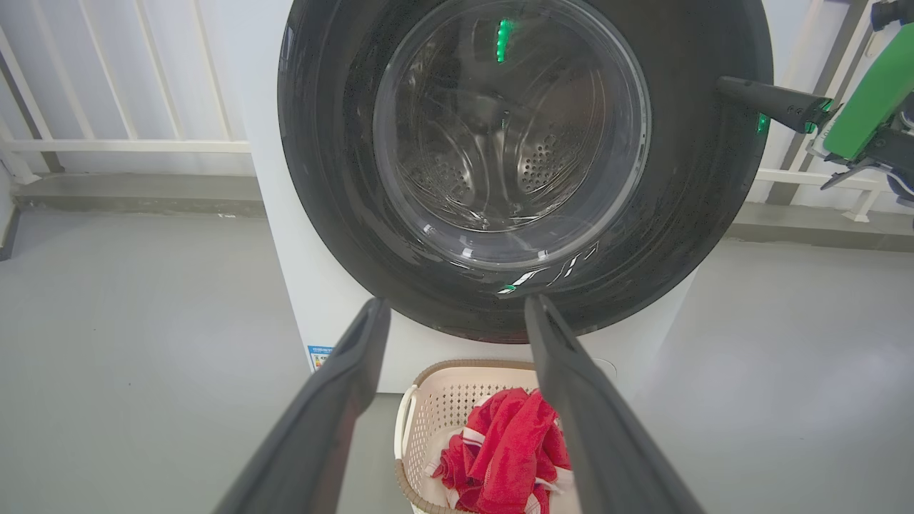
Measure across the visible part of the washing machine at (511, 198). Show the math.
Physical span ≈ 54.8 cm
Endpoints: (263, 198), (744, 198)
Span in the image = 744 − 263 = 481 px
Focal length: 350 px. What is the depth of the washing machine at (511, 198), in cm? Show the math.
Depth = focal length × physical span / span in the image = 350 × 54.8 / 481 = 39.9 cm
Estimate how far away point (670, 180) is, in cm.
37.6
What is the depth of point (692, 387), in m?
0.665
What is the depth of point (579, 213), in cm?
44.9
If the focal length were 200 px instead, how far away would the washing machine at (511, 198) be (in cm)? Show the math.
Depth = focal length × physical span / span in the image = 200 × 54.8 / 481 = 22.8 cm
